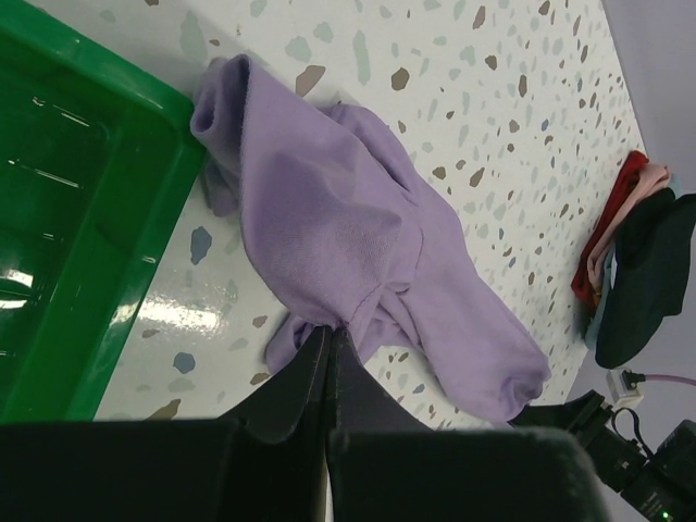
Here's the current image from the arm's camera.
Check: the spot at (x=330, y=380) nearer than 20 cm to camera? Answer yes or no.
yes
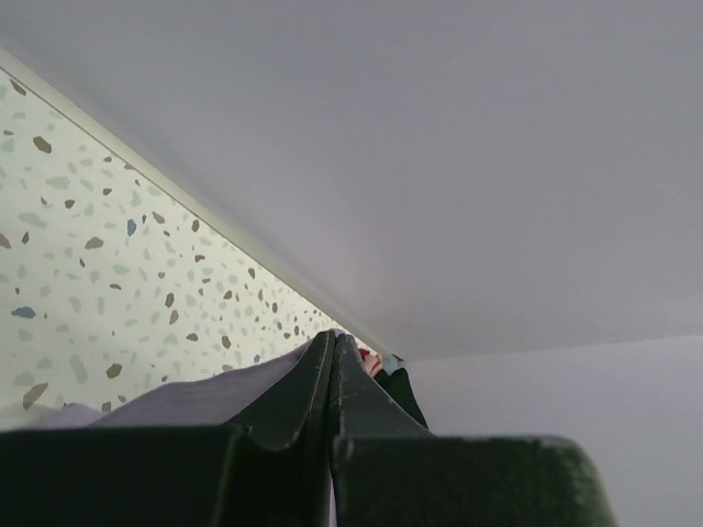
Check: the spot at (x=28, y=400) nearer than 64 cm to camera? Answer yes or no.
yes
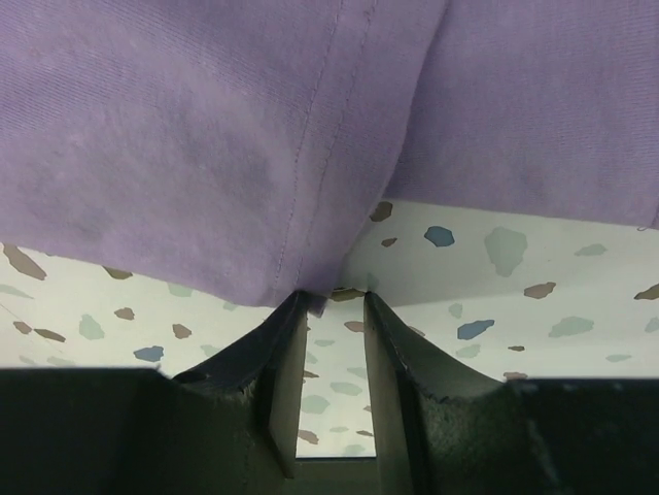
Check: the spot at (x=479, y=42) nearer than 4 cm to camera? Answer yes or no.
no
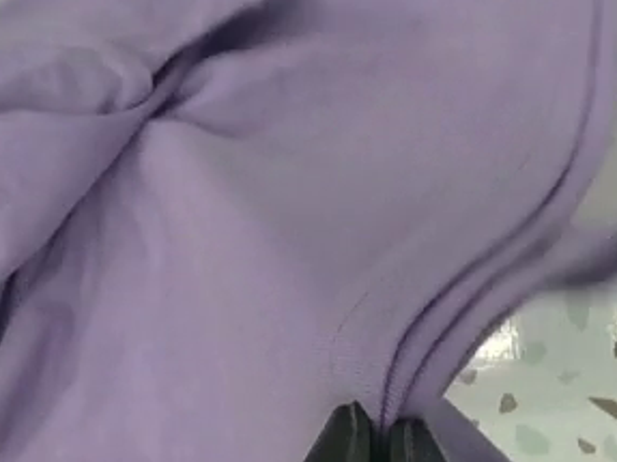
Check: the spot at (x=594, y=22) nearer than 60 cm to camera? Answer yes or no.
yes
